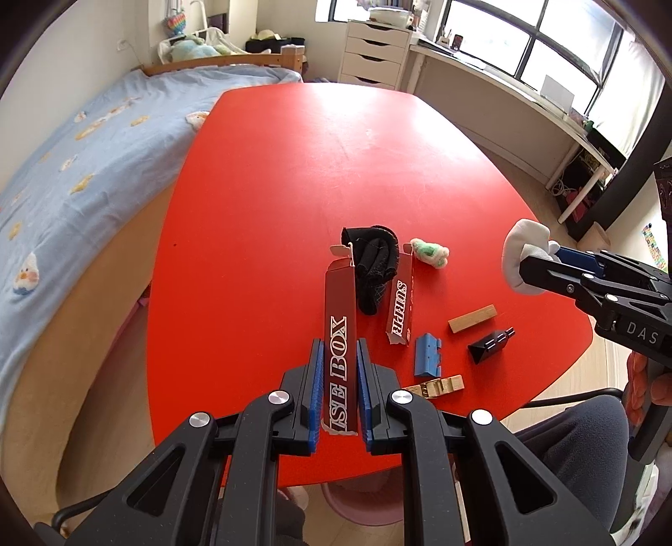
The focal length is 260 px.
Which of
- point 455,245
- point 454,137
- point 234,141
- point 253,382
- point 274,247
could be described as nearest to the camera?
point 253,382

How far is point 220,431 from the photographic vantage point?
0.069 metres

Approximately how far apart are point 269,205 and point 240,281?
0.093 meters

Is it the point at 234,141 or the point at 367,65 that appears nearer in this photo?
the point at 234,141

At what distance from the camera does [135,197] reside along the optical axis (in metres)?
0.379

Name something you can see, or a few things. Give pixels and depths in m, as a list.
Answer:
- black sock (373, 269): 0.170 m
- torn red carton (340, 340): 0.111 m

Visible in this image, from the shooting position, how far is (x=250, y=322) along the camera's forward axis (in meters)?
0.185

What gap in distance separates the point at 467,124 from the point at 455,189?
1783 millimetres

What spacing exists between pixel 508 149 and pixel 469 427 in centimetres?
218.9

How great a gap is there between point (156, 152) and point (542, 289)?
2.116ft

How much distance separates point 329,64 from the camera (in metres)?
1.467

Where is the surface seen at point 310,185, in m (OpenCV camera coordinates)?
(-0.032, -0.111, 0.274)

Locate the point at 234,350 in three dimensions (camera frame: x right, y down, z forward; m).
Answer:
(-0.076, 0.048, 0.172)

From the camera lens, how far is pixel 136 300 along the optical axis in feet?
1.650

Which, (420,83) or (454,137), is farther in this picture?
(420,83)

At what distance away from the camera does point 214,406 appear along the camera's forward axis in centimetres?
14.9

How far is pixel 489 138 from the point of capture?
1.498m

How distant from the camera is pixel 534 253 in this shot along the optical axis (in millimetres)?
127
